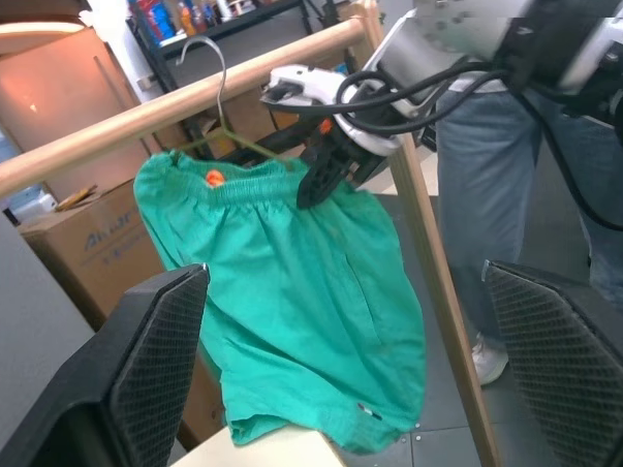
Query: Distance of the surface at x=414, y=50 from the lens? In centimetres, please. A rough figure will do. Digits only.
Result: 28
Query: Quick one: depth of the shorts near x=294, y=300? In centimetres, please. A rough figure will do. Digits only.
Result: 43
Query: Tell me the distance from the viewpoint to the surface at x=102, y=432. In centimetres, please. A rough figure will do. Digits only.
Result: 6
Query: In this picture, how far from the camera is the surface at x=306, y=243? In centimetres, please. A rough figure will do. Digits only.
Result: 42
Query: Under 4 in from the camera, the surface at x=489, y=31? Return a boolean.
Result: False
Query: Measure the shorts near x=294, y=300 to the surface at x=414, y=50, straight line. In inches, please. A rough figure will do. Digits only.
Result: 10
